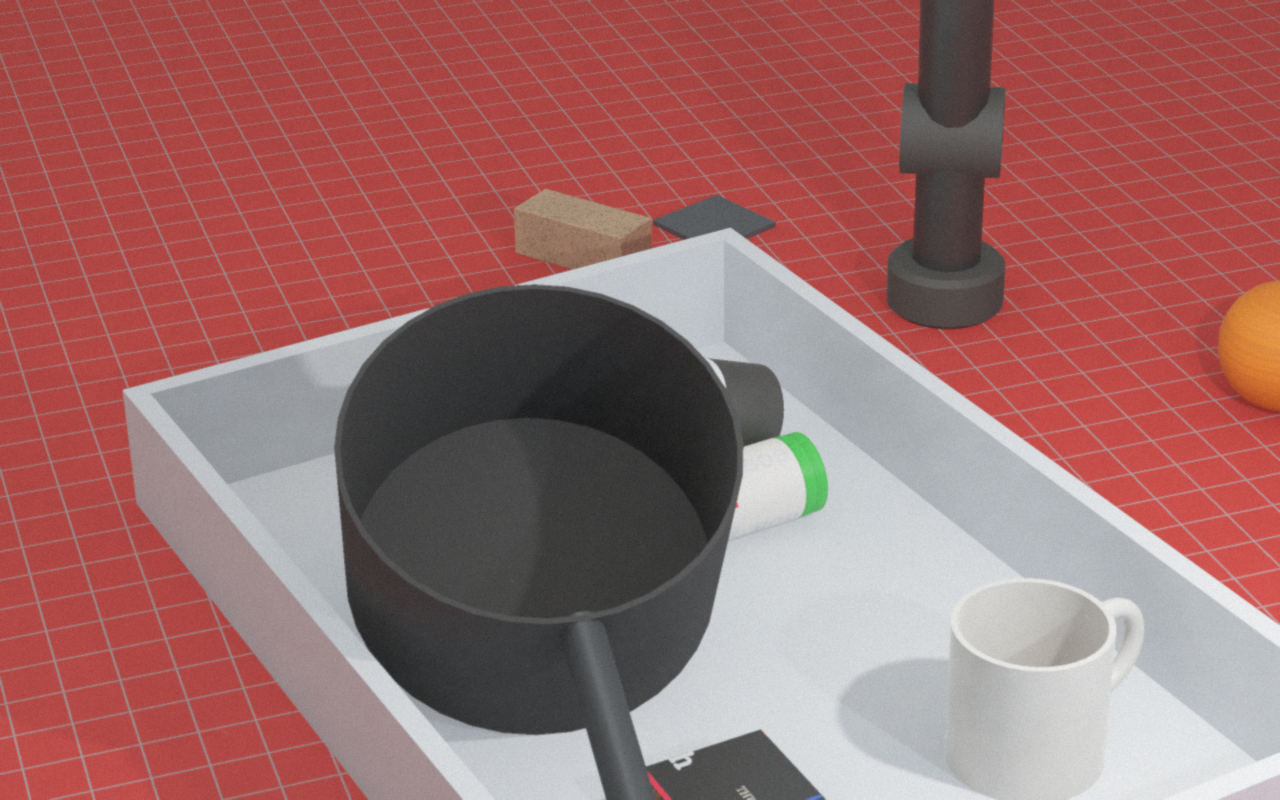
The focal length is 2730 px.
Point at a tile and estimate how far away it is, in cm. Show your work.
Position in the image: (713, 219)
Opposite edges: (656, 218), (763, 216)
Apparent size = sqrt((763 - 656)^2 + (218 - 216)^2) = 107 px
True size: about 7.4 cm
Distance from the camera = focal length * true size / apparent size = 2730 * 7.4 / 107 = 188.8 cm
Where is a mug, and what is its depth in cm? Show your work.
Position in the image: (1034, 708)
Opposite edges: (948, 685), (1110, 694)
Apparent size = sqrt((1110 - 948)^2 + (694 - 685)^2) = 162 px
True size: about 7.7 cm
Distance from the camera = focal length * true size / apparent size = 2730 * 7.7 / 162 = 129.8 cm
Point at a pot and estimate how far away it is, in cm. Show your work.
Position in the image: (537, 512)
Opposite edges: (461, 721), (593, 292)
Apparent size = sqrt((593 - 461)^2 + (721 - 292)^2) = 449 px
True size: about 22.7 cm
Distance from the camera = focal length * true size / apparent size = 2730 * 22.7 / 449 = 138.0 cm
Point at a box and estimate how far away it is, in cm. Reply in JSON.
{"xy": [577, 230], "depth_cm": 180.8}
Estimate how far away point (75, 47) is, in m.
2.178
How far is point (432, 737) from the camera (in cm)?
125.3
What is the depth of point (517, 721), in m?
1.360
